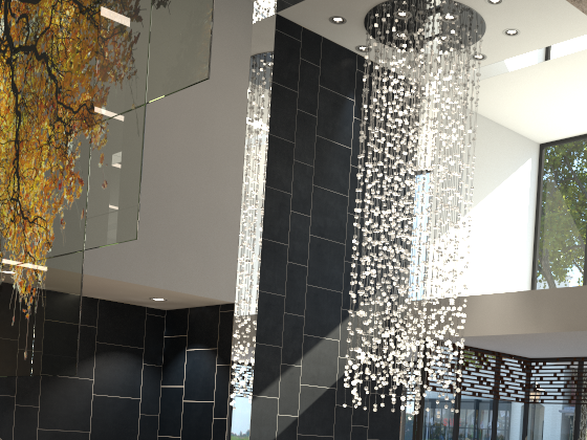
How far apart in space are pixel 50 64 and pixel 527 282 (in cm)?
945

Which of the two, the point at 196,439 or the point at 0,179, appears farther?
the point at 196,439

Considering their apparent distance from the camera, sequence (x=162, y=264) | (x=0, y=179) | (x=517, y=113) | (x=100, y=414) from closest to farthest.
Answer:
(x=0, y=179)
(x=162, y=264)
(x=100, y=414)
(x=517, y=113)

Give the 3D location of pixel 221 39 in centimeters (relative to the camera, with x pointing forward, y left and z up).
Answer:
(994, 70, 175)

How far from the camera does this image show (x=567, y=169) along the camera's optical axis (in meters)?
13.1

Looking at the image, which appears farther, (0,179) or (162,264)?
(162,264)

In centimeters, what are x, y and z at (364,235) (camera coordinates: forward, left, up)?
(988, -76, -16)

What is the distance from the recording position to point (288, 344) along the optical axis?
9.94m

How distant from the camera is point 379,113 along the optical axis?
10.7 meters

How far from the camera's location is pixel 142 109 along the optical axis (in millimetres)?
4082

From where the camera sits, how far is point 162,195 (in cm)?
919

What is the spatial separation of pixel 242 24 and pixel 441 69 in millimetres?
2608

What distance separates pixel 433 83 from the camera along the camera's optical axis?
11.8 metres

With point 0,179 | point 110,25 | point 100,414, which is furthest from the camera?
point 100,414

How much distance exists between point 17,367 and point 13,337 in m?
0.16

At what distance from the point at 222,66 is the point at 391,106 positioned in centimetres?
249

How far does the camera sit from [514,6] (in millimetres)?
9749

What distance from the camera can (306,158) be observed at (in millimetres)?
10479

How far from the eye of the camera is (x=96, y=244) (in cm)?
419

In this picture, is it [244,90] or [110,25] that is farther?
[244,90]

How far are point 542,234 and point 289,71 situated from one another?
4788mm

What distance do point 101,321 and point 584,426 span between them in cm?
651

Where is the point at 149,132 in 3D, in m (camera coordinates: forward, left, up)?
(9.21, 1.35, 0.78)
